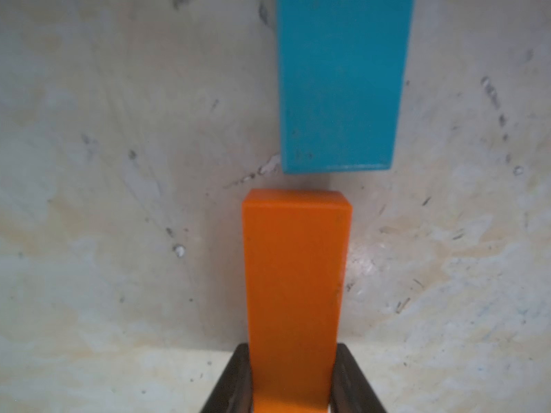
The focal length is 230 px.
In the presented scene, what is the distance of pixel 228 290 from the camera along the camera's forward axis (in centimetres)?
8.5

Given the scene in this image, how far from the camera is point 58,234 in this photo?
0.247 ft

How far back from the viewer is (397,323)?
0.093 meters

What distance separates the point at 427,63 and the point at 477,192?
43 millimetres

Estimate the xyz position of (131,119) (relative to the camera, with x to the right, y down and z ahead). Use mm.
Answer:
(-39, -22, 66)

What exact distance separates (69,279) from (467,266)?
0.144 m

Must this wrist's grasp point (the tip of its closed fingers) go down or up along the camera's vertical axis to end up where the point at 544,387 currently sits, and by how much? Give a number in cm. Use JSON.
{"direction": "down", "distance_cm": 3.5}

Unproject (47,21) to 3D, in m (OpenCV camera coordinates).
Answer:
(-0.053, -0.040, 0.058)

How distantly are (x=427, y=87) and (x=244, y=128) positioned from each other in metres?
0.052

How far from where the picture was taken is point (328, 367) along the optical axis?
7.4 cm

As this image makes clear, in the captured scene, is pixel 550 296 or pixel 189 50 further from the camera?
pixel 550 296

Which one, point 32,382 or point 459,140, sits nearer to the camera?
point 459,140

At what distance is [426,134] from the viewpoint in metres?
0.069

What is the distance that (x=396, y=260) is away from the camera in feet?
0.272

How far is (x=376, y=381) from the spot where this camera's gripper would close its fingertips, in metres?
0.051

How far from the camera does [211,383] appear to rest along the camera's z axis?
0.327ft

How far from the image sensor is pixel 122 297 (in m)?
0.084

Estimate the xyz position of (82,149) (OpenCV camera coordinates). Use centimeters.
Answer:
(-5.4, -1.5, 6.8)

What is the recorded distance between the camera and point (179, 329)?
89mm

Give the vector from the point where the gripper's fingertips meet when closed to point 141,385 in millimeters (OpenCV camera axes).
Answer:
(-62, 17, 6)

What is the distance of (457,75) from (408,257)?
5.5 cm

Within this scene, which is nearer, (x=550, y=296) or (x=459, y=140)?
(x=459, y=140)

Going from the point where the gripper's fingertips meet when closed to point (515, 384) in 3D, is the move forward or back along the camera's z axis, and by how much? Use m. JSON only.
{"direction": "forward", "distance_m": 0.018}

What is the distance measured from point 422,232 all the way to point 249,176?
0.063 metres

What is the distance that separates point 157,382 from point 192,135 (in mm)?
99
